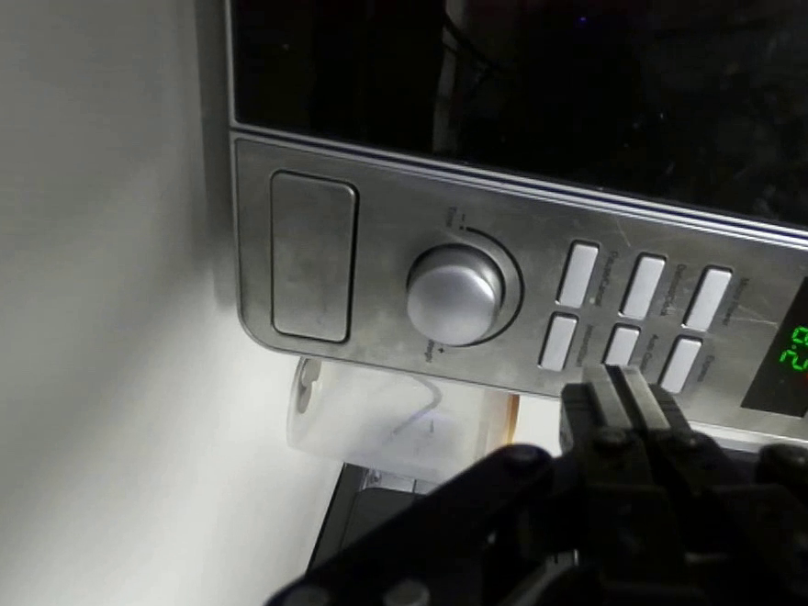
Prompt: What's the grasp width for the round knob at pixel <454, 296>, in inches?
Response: 1.2 inches.

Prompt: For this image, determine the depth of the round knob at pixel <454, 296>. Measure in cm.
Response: 21.2 centimeters.

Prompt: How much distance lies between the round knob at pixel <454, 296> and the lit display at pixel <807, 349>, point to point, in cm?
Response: 12.2 centimeters.

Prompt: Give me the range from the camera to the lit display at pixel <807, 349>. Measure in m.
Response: 0.230 meters.

